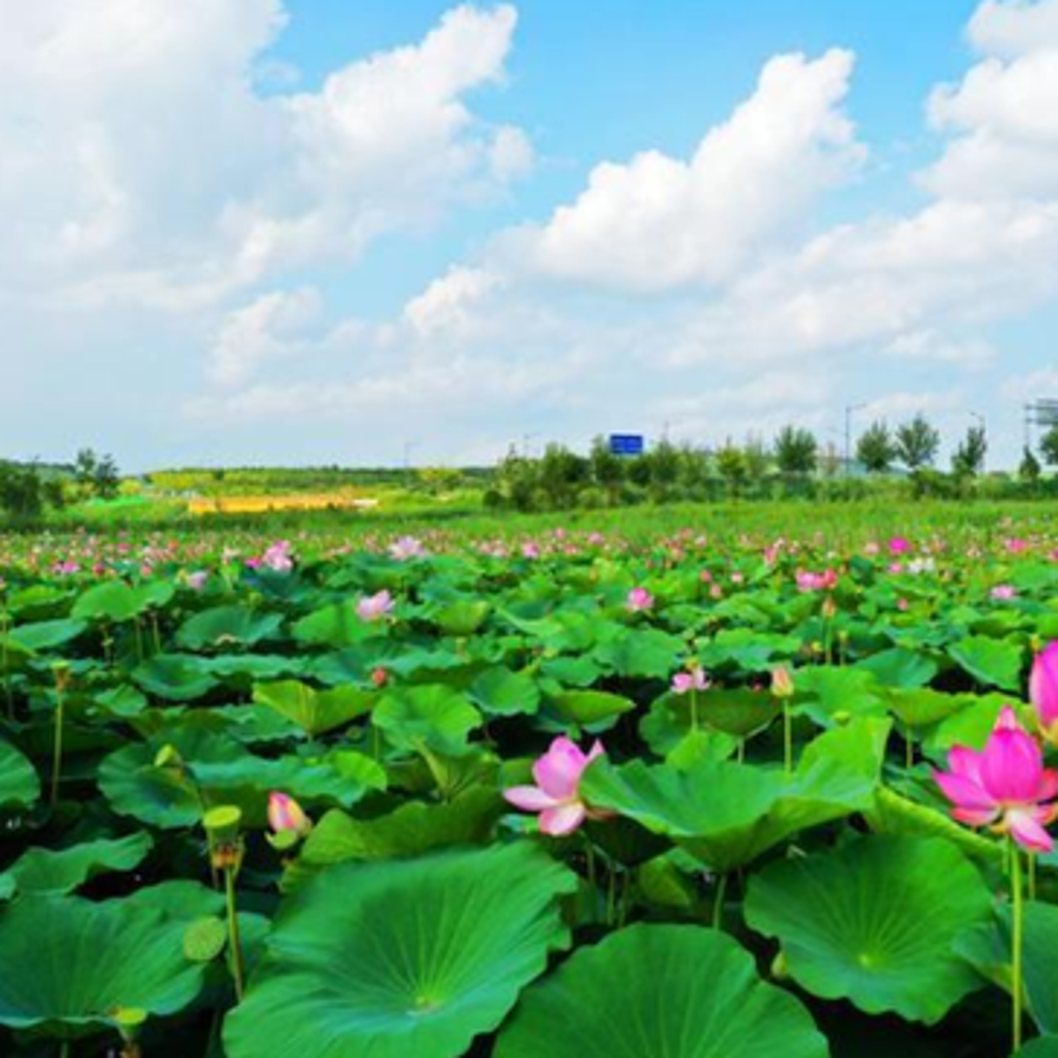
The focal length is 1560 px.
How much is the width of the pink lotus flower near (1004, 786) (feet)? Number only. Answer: 0.6
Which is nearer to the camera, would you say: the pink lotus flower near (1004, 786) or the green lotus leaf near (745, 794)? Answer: pink lotus flower
